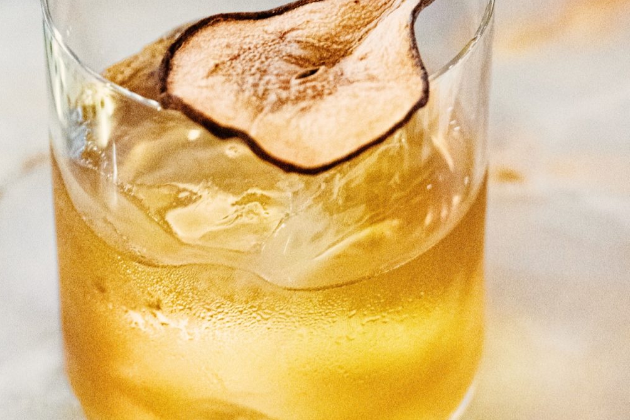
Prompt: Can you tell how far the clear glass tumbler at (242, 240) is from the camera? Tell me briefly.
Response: 15.4 inches or so.

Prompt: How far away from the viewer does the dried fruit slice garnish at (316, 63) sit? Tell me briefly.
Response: It's 14.7 inches away.

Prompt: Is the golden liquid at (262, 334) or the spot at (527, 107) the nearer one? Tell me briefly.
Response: It's the golden liquid at (262, 334).

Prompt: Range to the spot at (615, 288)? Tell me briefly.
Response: Roughly 18.1 inches.

